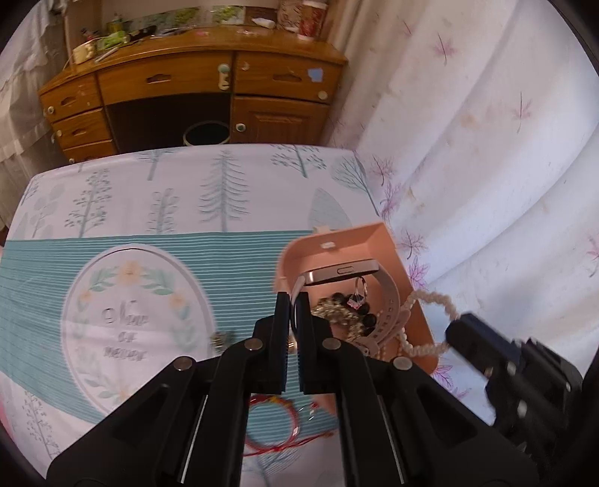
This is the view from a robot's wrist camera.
(1) Could you estimate how far point <393, 209> is from the camera?
A. 26 inches
B. 18 inches
C. 13 inches
Solution: B
(2) how far away is point <132, 104> from the camera in this shot
A. 11 inches
B. 22 inches
C. 5 inches
Solution: B
(3) depth of point <215, 304>
A. 5 inches
B. 9 inches
Solution: B
(4) Is point <434, 214> located more distant from the camera compared to point <281, 133>?
A. Yes
B. No
Solution: B
